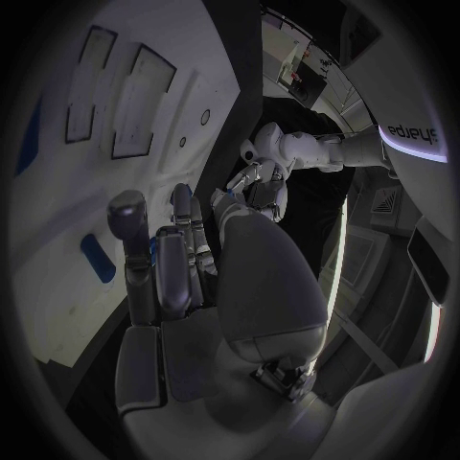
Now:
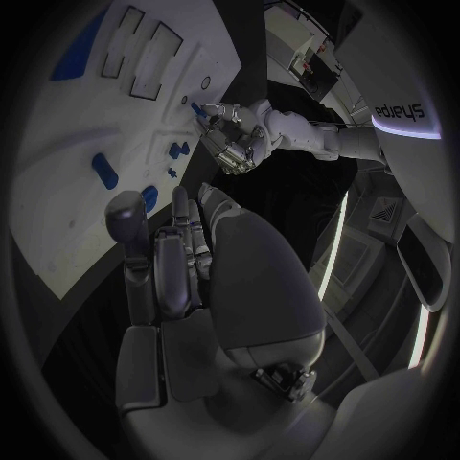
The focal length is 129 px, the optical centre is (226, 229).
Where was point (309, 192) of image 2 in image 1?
[310, 201]
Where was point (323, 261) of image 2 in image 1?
[330, 265]
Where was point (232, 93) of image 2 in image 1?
[231, 121]
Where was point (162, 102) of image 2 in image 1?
[156, 150]
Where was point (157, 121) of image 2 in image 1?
[153, 173]
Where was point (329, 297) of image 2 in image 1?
[340, 301]
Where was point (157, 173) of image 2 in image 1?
[159, 224]
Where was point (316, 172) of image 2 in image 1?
[316, 180]
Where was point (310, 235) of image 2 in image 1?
[315, 244]
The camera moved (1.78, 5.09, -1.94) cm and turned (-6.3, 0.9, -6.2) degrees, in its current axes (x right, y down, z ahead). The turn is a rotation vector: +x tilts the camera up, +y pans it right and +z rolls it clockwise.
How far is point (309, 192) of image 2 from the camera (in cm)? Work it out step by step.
In image 1: (310, 201)
Lens distortion: too large to triangulate
Depth by eye ≈ 113.7 cm
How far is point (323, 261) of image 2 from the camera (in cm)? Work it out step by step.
In image 1: (330, 265)
Lens distortion: too large to triangulate
Depth by eye ≈ 240.4 cm
